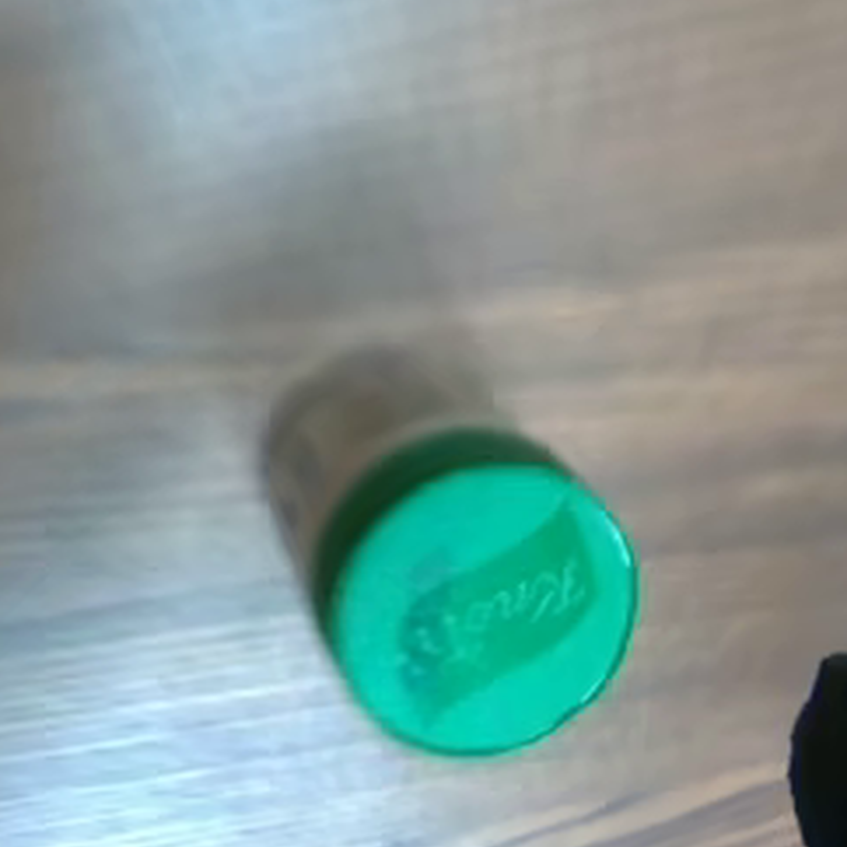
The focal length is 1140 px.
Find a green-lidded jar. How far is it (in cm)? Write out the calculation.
Position in the image: (453, 533)
Edge pixels: (315, 611), (578, 479)
Size in pixels = √((578 - 315)² + (611 - 479)²) = 294 px
Actual size ≈ 5.7 cm
Depth = focal length × actual size / size in pixels = 1140 × 5.7 / 294 = 22.1 cm
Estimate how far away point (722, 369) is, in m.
0.32
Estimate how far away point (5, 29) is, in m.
0.27
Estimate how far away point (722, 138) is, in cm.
30.1
